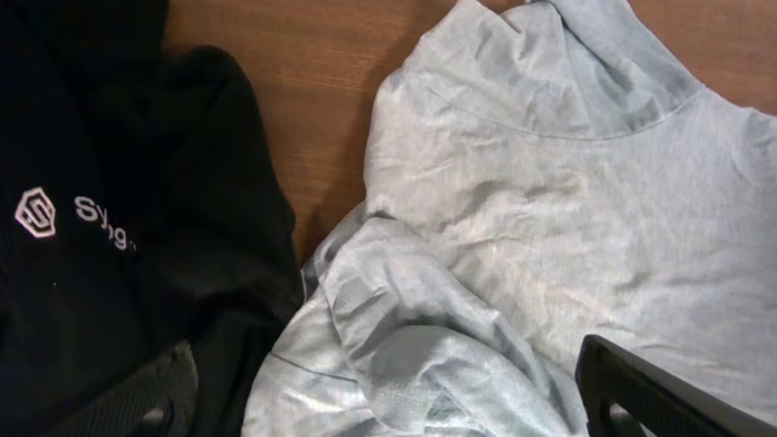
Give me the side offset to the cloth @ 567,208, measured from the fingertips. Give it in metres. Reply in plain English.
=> Maybe 0.118 m right.
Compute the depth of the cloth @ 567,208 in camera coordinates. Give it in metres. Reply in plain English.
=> About 0.259 m.
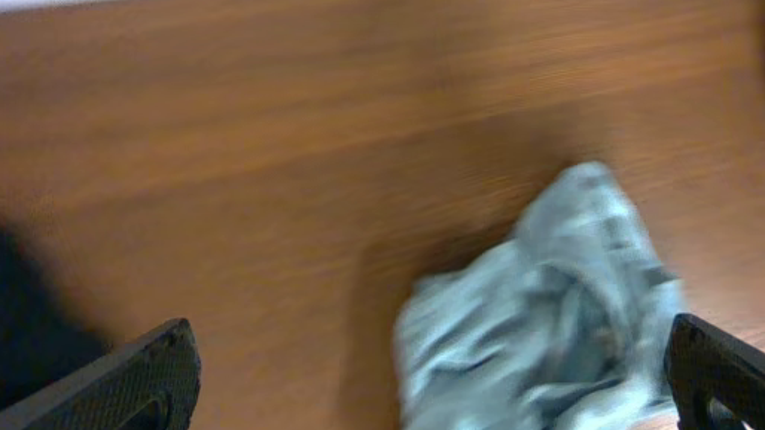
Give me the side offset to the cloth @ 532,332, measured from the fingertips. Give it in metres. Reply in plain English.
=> Maybe 0.066 m right.
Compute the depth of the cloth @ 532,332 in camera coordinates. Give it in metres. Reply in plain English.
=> About 0.329 m.
